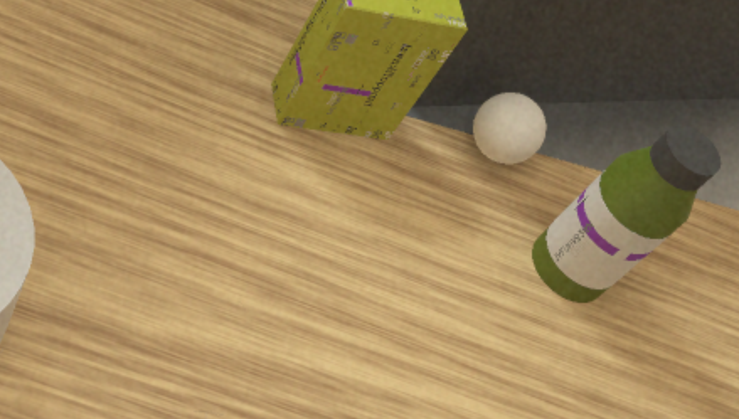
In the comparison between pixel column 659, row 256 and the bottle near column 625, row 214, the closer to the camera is the bottle near column 625, row 214.
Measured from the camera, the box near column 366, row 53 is 571mm away.
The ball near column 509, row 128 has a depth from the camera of 634mm.
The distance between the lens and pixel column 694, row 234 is 701mm.
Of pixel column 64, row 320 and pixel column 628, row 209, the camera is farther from pixel column 628, row 209.
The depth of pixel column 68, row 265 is 505mm.
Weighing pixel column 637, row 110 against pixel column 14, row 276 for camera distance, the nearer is pixel column 14, row 276.
